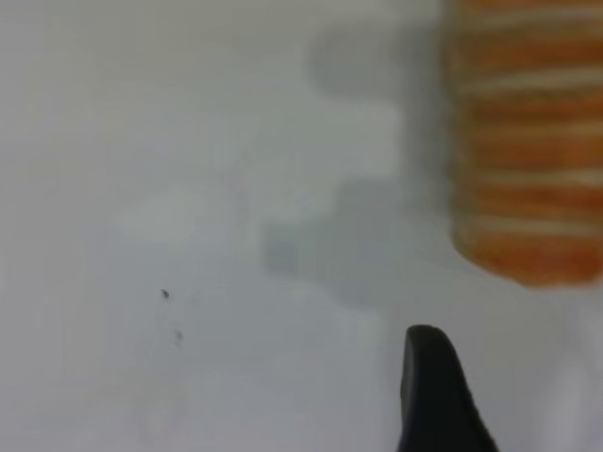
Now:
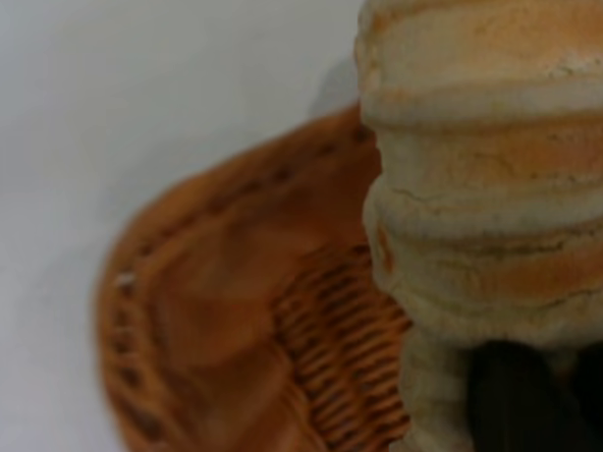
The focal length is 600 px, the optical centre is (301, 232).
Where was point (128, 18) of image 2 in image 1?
out of view
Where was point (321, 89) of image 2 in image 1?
out of view
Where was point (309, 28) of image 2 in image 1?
out of view
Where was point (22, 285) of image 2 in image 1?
out of view
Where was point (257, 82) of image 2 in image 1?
out of view
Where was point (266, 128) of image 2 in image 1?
out of view
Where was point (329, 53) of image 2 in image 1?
out of view
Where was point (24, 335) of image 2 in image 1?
out of view
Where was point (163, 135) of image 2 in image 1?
out of view
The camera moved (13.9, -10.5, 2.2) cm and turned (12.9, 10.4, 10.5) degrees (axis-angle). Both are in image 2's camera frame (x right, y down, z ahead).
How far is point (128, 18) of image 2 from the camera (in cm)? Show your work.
Match in image 1: out of view, so can't triangulate
Estimated depth: about 22.1 cm
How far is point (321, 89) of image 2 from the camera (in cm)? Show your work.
Match in image 1: out of view, so can't triangulate
Estimated depth: about 22.2 cm
